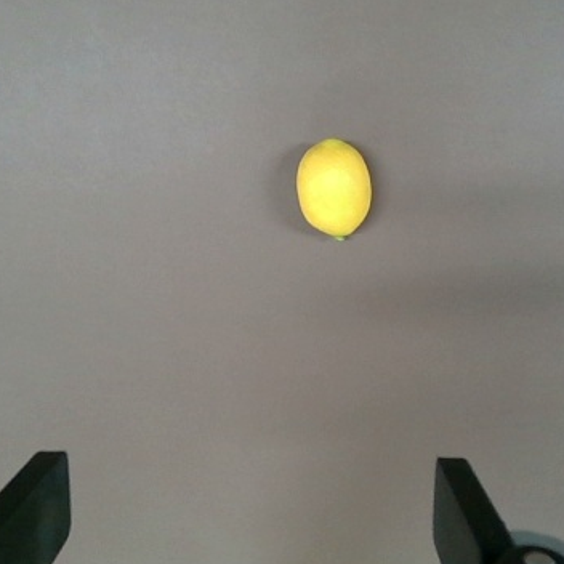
* **the lemon at (335, 183) left/right of gripper:** right
* **in-hand camera vertical offset from the gripper's centerline to the lemon at (335, 183) (millimetres; positive means down):** -89
* **the lemon at (335, 183) forward separation from the gripper tips along the gripper's axis (millimetres):** 372
